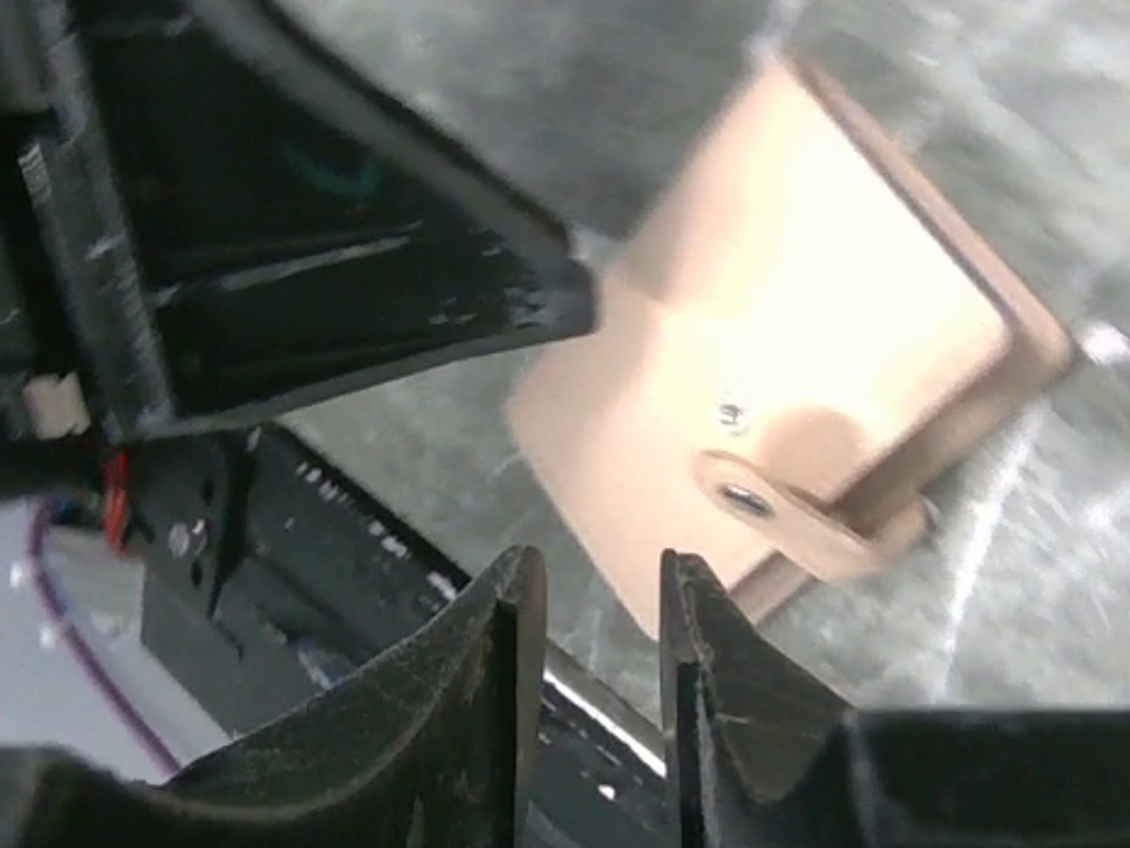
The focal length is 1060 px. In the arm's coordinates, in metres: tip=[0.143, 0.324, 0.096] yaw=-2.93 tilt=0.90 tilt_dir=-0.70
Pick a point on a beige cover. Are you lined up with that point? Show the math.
Beige cover: at (819, 342)
Where the gripper would land if lowered straight down: (823, 489)
Error right in the image ≈ -0.003 m
Error up in the image ≈ 0.027 m
Image right, in the arm's axes = (cos(yaw), sin(yaw)) = (cos(-2.93), sin(-2.93)) = (-0.978, -0.210)
Image up, in the arm's axes = (-sin(yaw), cos(yaw)) = (0.210, -0.978)
Move = error right × image right + error up × image up = -0.003 × (-0.978, -0.210) + 0.027 × (0.210, -0.978) = (0.009, -0.026) m
New position = tip + move = (0.143, 0.324) + (0.009, -0.026) = (0.152, 0.298) m
Length of the move = √(0.009² + (-0.026)²) = 0.028 m
Lined up (within 0.02 m)? 0.028 ≥ 0.02, so no
